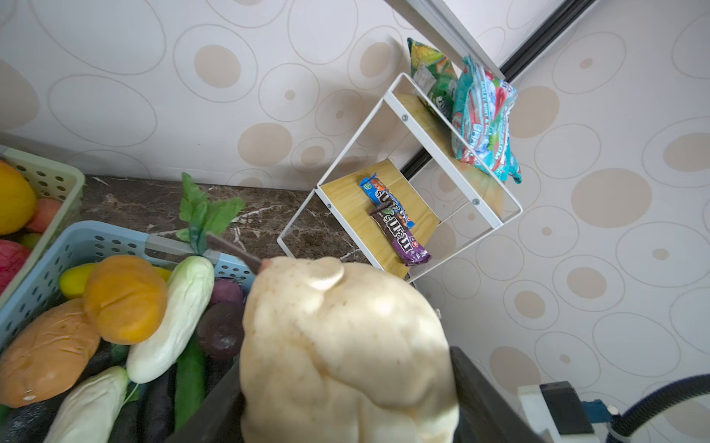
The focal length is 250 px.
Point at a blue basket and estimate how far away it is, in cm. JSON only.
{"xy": [96, 237], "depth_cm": 27.6}
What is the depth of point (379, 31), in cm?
39.3
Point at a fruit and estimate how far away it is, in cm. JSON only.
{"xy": [346, 345], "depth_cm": 6.7}
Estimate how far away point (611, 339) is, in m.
0.469
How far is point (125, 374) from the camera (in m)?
0.248
